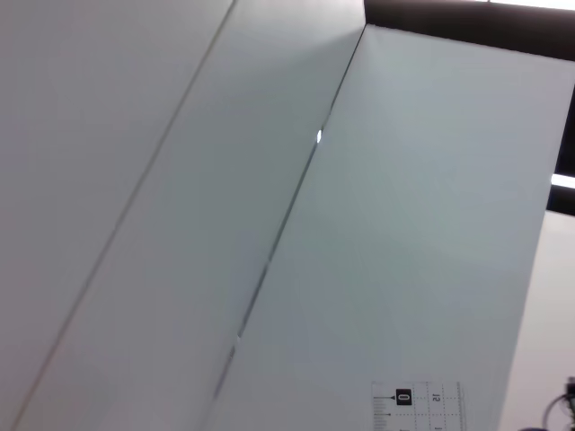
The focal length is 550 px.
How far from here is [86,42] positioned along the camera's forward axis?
1.446ft

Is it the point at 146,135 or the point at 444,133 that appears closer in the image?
the point at 146,135

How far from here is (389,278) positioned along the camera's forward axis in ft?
2.87

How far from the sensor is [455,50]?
3.394 ft

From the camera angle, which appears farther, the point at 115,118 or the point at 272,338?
the point at 272,338

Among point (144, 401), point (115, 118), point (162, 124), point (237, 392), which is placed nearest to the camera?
point (115, 118)

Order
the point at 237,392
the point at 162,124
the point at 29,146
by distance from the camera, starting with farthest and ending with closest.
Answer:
the point at 237,392
the point at 162,124
the point at 29,146

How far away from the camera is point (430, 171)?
0.94 m

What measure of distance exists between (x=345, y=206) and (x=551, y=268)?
1.99 metres

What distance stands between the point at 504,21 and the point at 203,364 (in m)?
2.70

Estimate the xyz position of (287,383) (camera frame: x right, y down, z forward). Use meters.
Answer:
(0.010, 0.252, 0.834)

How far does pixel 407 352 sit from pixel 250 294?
0.26 metres

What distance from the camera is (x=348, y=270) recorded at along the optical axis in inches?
35.07

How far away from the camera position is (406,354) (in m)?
0.82

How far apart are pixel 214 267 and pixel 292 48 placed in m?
0.34

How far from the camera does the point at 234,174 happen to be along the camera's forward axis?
73.0 cm

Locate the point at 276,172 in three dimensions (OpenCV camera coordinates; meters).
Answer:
(-0.008, -0.071, 0.863)

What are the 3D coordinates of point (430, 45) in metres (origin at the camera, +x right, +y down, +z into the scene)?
(0.284, -0.329, 1.049)

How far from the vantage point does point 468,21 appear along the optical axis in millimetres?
2914

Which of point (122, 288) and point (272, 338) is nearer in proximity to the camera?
point (122, 288)

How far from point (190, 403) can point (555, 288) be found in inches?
87.06

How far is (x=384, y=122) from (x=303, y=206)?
0.22 metres

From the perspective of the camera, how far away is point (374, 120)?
3.289 feet
